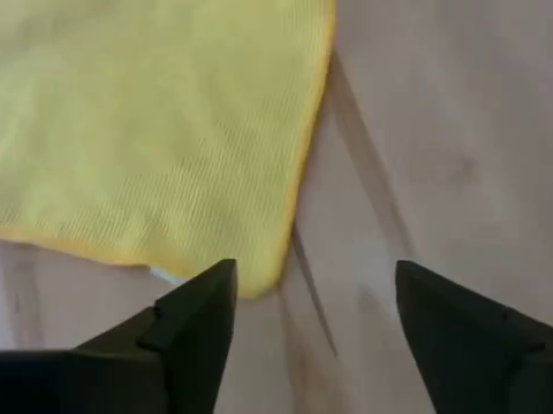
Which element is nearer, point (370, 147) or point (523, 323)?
point (523, 323)

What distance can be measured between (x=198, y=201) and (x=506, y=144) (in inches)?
5.52

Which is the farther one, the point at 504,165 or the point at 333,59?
the point at 333,59

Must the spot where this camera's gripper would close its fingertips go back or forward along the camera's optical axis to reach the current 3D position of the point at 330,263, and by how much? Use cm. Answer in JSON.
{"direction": "forward", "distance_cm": 5.0}

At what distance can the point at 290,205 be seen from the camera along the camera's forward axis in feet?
0.54

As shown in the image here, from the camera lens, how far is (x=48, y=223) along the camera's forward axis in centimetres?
17.9

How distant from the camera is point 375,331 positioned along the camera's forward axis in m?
0.15

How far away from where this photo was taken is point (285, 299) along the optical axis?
0.516ft

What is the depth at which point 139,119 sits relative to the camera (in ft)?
0.62

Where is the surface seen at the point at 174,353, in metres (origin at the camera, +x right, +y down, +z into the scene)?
(-0.017, 0.024, 0.061)

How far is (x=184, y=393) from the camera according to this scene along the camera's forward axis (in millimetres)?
67

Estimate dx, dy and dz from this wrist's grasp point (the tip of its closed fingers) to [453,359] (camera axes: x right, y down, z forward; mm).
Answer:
(24, 11, -35)

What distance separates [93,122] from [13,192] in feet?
0.17

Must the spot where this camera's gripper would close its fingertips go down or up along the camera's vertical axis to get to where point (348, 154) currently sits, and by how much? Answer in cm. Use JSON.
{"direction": "up", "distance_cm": 4.4}

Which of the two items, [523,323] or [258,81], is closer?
[523,323]

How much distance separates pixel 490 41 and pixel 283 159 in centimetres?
11.5

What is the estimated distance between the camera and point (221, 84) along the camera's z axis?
0.19 meters

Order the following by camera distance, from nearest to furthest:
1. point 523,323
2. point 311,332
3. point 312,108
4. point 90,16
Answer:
point 523,323
point 311,332
point 312,108
point 90,16

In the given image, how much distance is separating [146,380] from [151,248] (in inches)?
4.93

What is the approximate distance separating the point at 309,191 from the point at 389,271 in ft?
0.16

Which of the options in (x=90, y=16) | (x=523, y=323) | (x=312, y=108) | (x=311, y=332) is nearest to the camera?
(x=523, y=323)

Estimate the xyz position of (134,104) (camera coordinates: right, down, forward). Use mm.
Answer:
(-73, -53, 192)

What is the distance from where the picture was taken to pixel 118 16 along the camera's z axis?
20.7 centimetres

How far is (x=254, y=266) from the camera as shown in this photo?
0.531 feet

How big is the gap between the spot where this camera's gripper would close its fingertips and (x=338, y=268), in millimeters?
51

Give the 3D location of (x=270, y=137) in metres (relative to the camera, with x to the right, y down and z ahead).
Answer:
(-0.003, -0.032, 0.174)

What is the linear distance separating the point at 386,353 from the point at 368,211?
59 mm
